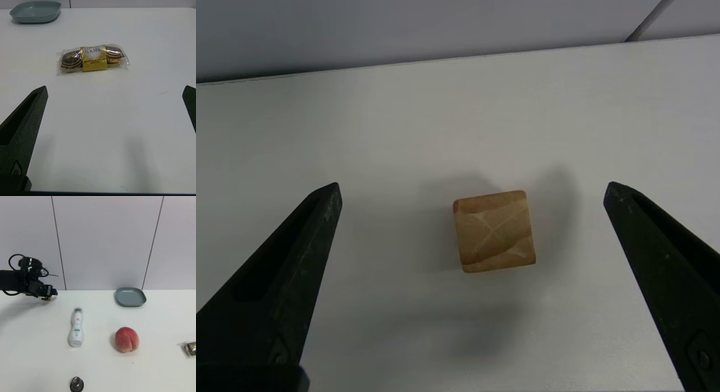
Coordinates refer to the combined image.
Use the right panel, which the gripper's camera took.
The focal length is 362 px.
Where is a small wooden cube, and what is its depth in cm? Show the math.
Pixel: (494, 231)
Edges: (488, 194), (499, 268)
Span in pixels = sqrt((499 - 488)**2 + (268 - 194)**2) = 75 px
Real span ~ 2.6 cm
Depth = focal length * real span / span in pixels = 362 * 2.6 / 75 = 12.5 cm
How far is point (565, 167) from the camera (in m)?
0.16
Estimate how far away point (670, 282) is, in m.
0.09
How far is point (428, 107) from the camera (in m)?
0.16
